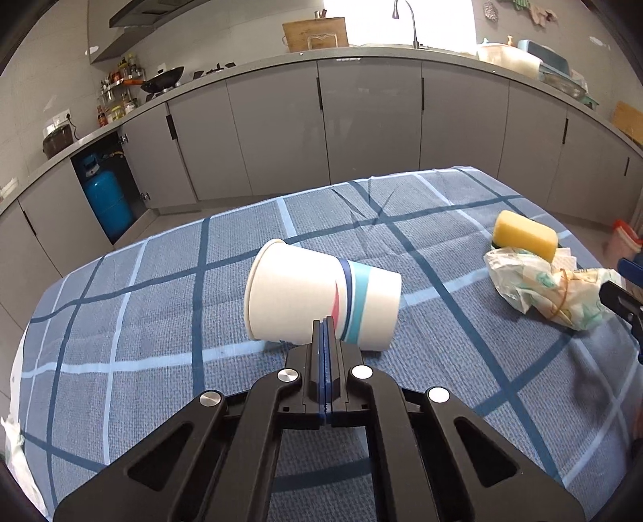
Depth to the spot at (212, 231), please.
The depth is 11.6 inches.

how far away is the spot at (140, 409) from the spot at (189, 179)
Around 55.7 inches, point to point.

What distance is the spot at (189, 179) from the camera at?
The camera is 49.4 inches from the spot at (189, 179).

